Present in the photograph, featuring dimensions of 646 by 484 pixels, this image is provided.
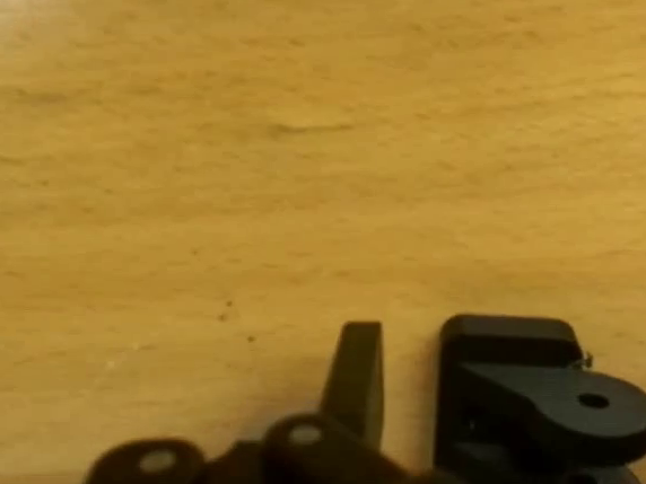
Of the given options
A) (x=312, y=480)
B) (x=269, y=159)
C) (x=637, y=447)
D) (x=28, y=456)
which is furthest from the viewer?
(x=28, y=456)

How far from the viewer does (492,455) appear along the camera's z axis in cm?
16.7

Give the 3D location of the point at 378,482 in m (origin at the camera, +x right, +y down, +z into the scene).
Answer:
(0.007, 0.029, 0.101)

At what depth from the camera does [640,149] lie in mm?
161

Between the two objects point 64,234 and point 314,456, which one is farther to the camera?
point 64,234

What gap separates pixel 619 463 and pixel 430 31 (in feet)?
0.297

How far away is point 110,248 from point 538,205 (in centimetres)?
9.0

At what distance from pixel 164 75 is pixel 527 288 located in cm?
8.6

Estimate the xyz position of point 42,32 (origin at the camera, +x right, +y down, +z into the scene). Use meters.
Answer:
(-0.053, -0.040, 0.169)

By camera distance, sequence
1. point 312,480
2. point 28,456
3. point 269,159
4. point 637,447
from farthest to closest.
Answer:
point 28,456 > point 269,159 > point 637,447 > point 312,480

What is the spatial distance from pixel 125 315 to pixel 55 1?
0.066 m

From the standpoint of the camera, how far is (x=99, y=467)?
0.366 ft

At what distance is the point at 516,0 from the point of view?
15.5cm

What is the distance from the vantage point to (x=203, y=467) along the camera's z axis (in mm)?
111

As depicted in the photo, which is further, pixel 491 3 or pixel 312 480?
pixel 491 3

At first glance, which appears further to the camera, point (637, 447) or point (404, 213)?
point (404, 213)

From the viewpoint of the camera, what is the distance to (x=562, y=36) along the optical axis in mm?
156

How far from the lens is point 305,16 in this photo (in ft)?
0.530

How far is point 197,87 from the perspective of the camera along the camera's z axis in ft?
0.555

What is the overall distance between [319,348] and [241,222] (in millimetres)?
33

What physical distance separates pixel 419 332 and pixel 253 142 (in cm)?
5.4

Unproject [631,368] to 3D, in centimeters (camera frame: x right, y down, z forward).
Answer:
(6.9, 2.9, 17.8)

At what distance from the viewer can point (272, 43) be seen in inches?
6.47
